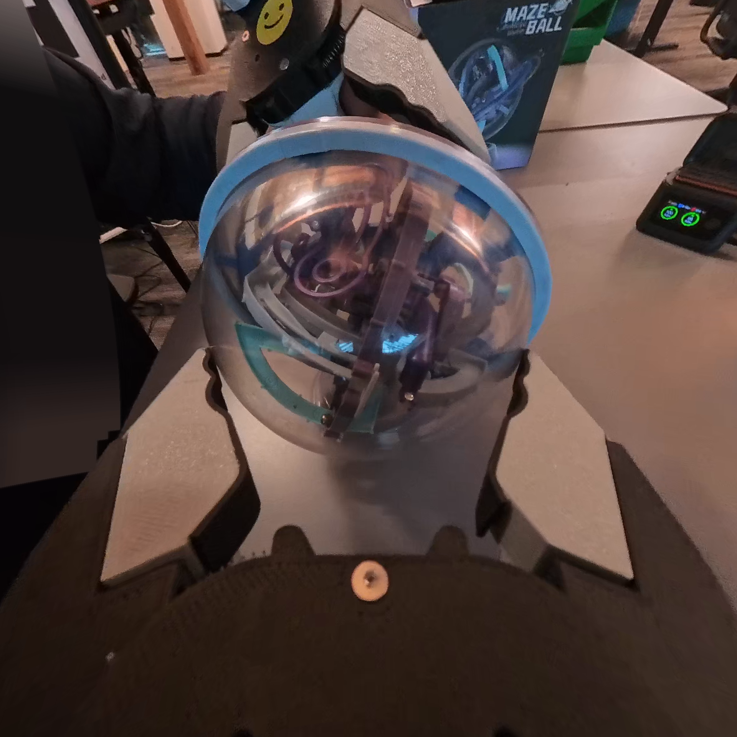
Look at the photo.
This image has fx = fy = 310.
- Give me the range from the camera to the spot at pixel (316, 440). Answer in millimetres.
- about 136 mm
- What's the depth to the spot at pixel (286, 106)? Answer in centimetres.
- about 17.8 cm
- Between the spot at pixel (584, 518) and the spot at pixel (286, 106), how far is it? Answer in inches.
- about 9.2 in
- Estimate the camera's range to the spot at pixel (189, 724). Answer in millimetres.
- about 37 mm
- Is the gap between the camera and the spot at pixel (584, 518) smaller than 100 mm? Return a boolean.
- true
